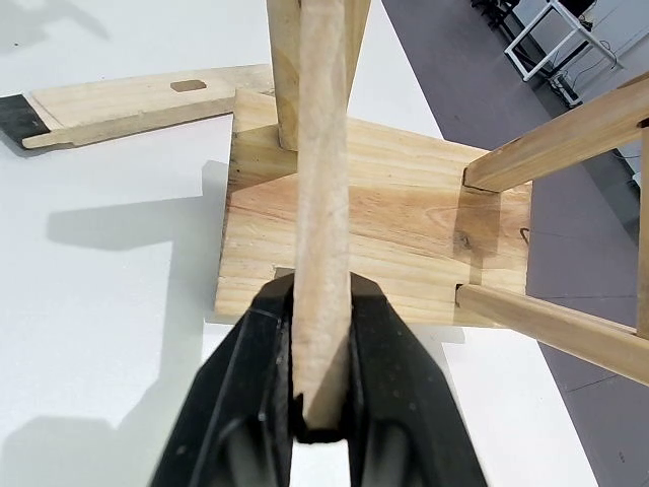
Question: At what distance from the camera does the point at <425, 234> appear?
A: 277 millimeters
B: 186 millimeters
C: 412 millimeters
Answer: B

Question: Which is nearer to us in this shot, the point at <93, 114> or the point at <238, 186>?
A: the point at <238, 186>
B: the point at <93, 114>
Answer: A

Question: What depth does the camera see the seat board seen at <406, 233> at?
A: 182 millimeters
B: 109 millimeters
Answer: A

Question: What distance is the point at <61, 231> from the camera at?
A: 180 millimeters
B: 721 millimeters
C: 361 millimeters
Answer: A

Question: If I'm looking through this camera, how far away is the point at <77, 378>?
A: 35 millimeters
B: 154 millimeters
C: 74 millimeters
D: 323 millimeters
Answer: B

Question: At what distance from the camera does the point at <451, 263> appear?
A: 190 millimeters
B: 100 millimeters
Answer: A

